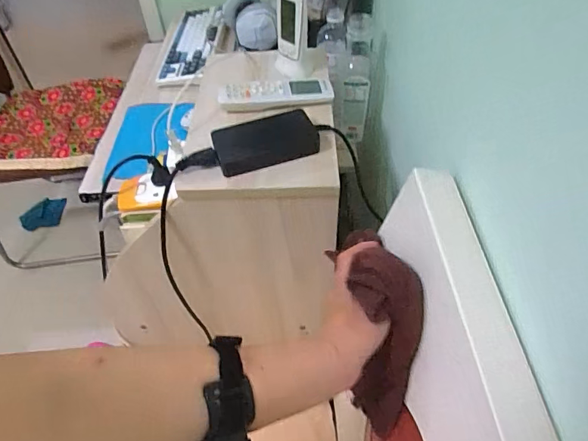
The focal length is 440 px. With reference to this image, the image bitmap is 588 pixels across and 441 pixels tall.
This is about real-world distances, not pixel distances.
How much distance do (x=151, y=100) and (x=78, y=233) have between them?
3.529 ft

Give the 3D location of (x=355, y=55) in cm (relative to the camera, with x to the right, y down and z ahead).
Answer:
(10.9, -29.8, 79.5)

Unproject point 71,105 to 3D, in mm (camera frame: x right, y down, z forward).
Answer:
(-795, -412, 1504)

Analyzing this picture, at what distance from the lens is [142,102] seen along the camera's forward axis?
102.6 cm

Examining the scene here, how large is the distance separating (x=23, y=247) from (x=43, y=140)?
0.578 metres

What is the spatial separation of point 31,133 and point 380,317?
1467mm

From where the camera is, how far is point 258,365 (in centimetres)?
33.5

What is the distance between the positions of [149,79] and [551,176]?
91.4cm

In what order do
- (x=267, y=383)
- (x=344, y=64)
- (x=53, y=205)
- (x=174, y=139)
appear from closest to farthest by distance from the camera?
(x=267, y=383)
(x=174, y=139)
(x=344, y=64)
(x=53, y=205)

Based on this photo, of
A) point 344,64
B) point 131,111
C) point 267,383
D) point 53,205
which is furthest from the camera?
point 53,205

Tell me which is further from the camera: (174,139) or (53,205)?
(53,205)

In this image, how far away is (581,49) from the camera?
31.71 inches

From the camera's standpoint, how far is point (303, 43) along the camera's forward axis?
690 millimetres

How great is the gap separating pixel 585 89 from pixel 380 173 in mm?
384

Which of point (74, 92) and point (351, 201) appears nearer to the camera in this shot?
point (351, 201)

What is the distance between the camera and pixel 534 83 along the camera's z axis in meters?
0.857

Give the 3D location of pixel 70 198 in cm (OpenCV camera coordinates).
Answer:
(-100.8, -9.8, 190.7)

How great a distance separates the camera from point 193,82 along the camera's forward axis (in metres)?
1.012

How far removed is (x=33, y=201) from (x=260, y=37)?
1.341m

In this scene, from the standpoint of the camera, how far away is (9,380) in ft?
0.847

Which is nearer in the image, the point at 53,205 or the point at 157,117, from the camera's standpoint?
the point at 157,117

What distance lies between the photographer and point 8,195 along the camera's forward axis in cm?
180.8

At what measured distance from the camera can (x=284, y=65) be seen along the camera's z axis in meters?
0.715
